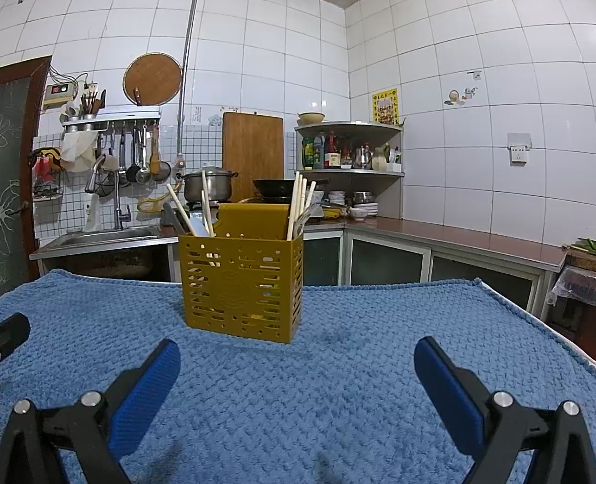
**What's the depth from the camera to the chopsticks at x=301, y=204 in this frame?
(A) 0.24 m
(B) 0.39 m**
B

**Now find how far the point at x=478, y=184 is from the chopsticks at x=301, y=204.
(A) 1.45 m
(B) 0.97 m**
A

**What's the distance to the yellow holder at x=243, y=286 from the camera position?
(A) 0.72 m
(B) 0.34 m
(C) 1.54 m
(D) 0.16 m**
B

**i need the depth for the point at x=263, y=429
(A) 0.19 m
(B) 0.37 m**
A

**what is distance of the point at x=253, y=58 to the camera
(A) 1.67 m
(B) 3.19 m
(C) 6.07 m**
A

